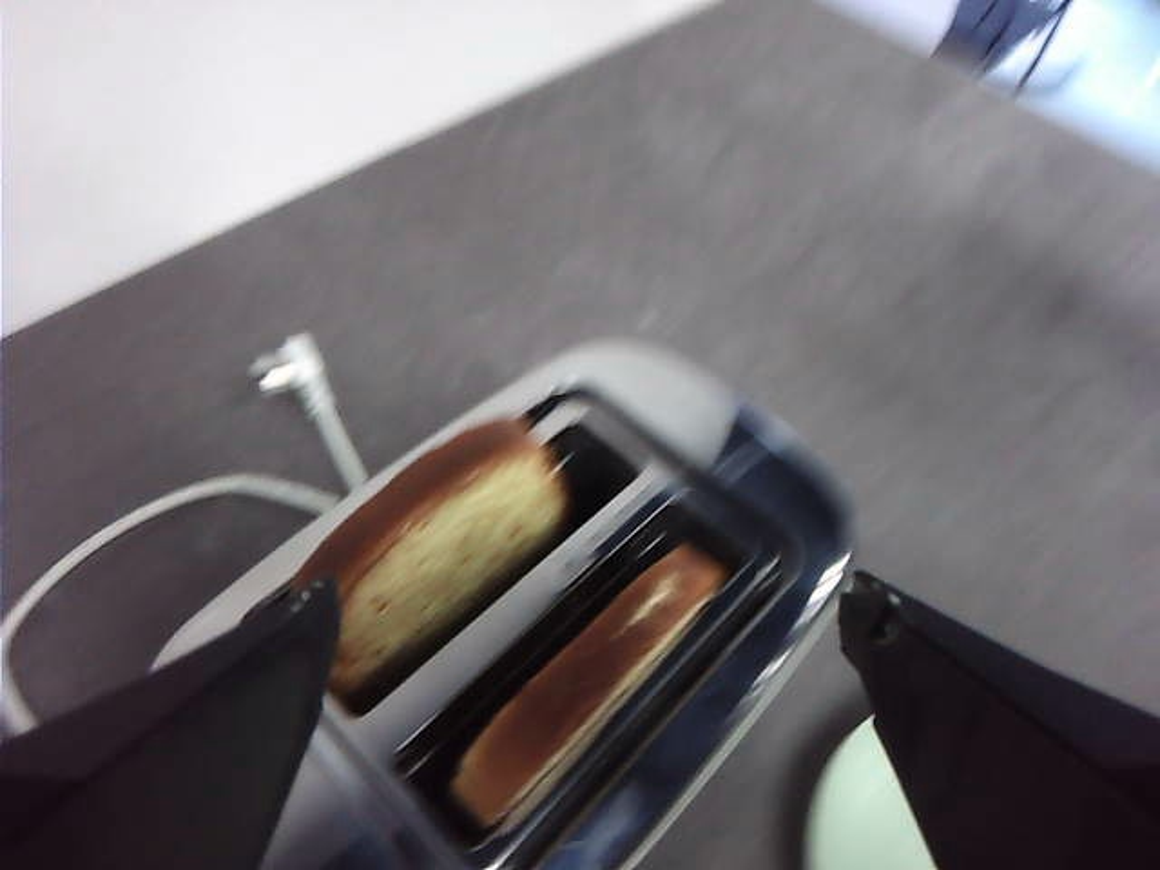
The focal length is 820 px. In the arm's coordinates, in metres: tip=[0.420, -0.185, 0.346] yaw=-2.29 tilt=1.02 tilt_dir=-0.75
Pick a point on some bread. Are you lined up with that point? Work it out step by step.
Bread: pixel (562, 707)
Spot straight below the gripper: (573, 826)
Error right in the picture ≈ -0.004 m
Error up in the picture ≈ 0.029 m
Picture right, in the arm's axes = (cos(yaw), sin(yaw)) = (cos(-2.29), sin(-2.29)) = (-0.659, -0.752)
Picture up, in the arm's axes = (-sin(yaw), cos(yaw)) = (0.752, -0.659)
Move = error right × picture right + error up × picture up = -0.004 × (-0.659, -0.752) + 0.029 × (0.752, -0.659) = (0.024, -0.016) m
Target = tip + move = (0.420, -0.185) + (0.024, -0.016) = (0.444, -0.201) m
Distance to move = √(0.024² + (-0.016)²) = 0.029 m
Lined up (within 0.02 m)? 0.029 ≥ 0.02, so no
